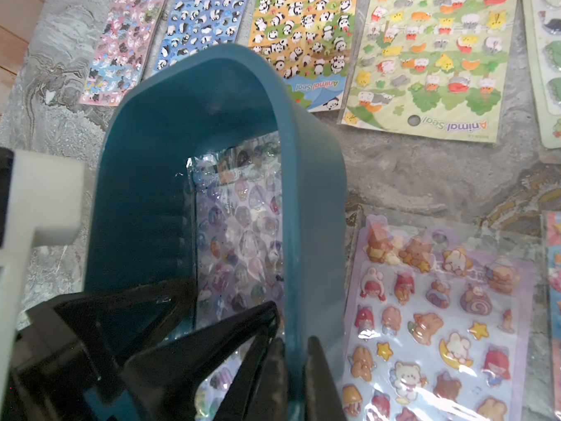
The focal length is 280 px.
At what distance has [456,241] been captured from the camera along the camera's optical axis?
161 millimetres

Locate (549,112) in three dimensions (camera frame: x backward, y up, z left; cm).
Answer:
(-14.9, 5.3, -15.7)

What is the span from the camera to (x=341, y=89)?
20.2 cm

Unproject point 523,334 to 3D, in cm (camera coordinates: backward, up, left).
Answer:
(-14.3, -6.2, -13.1)

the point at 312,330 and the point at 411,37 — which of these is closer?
the point at 312,330

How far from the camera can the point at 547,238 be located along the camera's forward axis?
0.468 ft

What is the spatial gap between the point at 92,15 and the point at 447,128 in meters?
0.45

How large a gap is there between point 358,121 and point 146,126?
0.14m

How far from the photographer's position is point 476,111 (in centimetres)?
16.5

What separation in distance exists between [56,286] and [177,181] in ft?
0.66

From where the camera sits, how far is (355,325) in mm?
179

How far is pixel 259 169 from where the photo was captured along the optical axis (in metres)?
0.18

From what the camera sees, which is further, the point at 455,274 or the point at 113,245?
the point at 113,245

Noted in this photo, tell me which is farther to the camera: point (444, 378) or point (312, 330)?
point (444, 378)

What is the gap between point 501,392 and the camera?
0.471ft

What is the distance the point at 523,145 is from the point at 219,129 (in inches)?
7.44

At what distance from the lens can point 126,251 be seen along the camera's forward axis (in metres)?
0.19

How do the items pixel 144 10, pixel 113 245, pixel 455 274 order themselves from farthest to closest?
1. pixel 144 10
2. pixel 113 245
3. pixel 455 274

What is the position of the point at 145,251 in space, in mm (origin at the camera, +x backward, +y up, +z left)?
(-198, -26, 91)

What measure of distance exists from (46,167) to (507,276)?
215 millimetres

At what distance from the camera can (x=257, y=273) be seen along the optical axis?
17.7 centimetres

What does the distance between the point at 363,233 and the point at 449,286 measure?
0.189 feet

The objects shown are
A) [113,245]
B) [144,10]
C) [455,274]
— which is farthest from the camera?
[144,10]
